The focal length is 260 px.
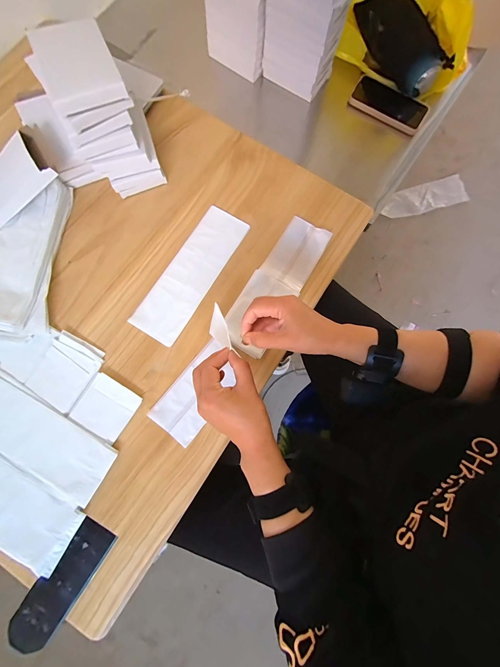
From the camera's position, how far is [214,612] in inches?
32.71

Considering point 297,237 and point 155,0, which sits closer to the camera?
point 297,237

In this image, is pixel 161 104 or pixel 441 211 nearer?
pixel 161 104

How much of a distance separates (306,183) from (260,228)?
0.12 metres

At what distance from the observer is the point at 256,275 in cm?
44.3

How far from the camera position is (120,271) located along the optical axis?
18.02 inches

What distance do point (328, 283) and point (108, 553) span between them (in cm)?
52.6

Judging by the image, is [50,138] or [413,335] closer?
[413,335]

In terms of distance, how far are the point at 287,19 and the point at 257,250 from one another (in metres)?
0.43

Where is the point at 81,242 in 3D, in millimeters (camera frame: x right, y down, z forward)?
(-295, -160, 462)

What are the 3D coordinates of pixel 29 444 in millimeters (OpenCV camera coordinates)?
(-323, 162, 386)

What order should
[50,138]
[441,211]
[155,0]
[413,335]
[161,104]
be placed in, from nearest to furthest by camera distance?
[413,335] < [50,138] < [161,104] < [155,0] < [441,211]

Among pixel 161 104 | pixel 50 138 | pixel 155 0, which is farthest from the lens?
pixel 155 0

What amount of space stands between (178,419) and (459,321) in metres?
1.06

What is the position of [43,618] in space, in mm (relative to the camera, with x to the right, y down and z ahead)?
(-277, 380, 352)

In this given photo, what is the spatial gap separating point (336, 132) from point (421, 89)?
181 mm

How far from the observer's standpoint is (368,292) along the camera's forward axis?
1.01m

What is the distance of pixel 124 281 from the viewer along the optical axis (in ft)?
1.49

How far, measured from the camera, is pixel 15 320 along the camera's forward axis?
39.5cm

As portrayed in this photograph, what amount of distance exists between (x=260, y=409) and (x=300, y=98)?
692 mm

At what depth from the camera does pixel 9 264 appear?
425 millimetres

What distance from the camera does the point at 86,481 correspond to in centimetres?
37.5

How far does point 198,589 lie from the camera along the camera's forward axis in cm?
83.5
